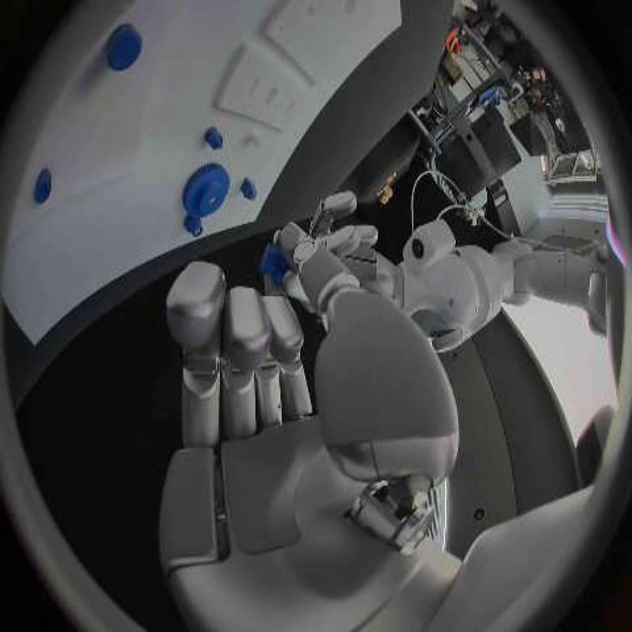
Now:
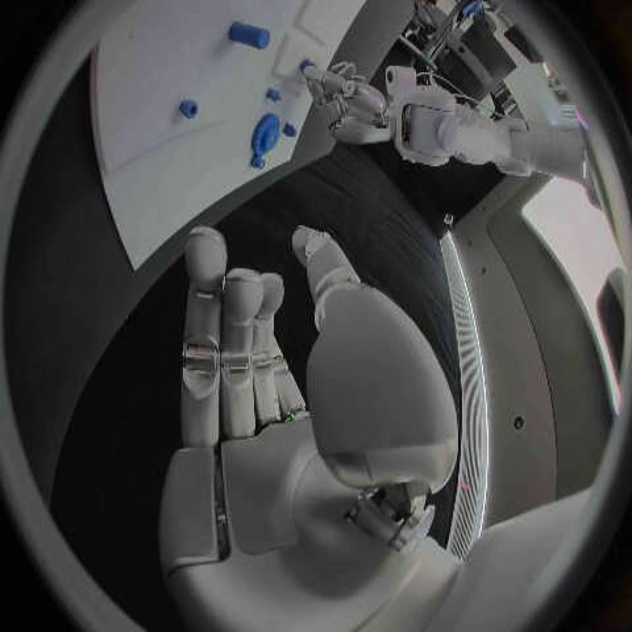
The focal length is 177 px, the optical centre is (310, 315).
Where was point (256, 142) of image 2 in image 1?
[189, 200]
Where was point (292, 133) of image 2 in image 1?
[251, 194]
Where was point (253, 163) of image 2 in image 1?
[185, 227]
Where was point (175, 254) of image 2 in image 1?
[85, 321]
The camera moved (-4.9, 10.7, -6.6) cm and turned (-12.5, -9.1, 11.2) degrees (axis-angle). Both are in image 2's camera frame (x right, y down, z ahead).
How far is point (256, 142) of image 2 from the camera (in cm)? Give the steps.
In image 1: (189, 200)
Lens distortion: too large to triangulate
Depth ≈ 21.7 cm
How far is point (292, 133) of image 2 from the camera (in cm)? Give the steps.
In image 1: (251, 194)
Lens distortion: too large to triangulate
Depth ≈ 26.8 cm
